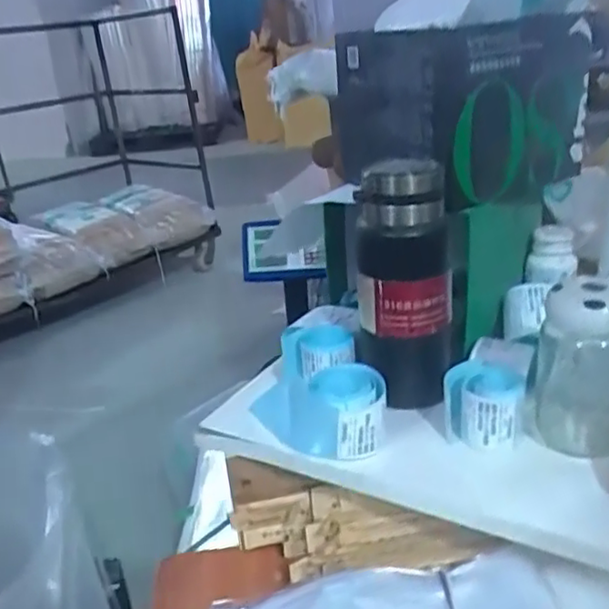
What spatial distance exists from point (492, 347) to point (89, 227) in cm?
204.6

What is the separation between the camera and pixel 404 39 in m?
0.580

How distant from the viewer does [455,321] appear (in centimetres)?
62.9

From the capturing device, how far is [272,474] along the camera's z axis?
581mm

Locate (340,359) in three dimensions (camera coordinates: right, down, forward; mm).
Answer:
(32, 50, 589)

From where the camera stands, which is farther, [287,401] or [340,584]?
[287,401]

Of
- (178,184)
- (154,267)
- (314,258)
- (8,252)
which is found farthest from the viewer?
(178,184)

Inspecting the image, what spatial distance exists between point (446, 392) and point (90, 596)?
1.547ft

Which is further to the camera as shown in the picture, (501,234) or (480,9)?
(501,234)

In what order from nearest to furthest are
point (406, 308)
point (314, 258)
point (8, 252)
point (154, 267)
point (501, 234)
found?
point (406, 308)
point (501, 234)
point (314, 258)
point (8, 252)
point (154, 267)

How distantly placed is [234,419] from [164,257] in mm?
2105

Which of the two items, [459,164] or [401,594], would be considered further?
[459,164]

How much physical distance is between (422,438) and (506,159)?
25.7 centimetres

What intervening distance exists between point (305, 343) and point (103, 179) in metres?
2.238

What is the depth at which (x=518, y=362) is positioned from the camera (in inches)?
22.58

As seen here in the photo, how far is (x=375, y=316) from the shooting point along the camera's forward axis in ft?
1.822

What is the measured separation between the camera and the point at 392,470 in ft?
1.716

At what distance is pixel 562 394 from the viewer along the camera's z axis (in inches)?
21.69

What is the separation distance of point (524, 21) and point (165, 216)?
2045mm

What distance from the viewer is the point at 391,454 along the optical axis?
537 mm

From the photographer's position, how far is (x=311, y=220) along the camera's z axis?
681 mm

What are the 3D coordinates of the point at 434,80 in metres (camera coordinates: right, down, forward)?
(0.105, -0.182, 0.530)

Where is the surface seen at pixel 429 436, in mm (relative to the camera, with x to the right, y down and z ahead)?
(105, 111, 548)
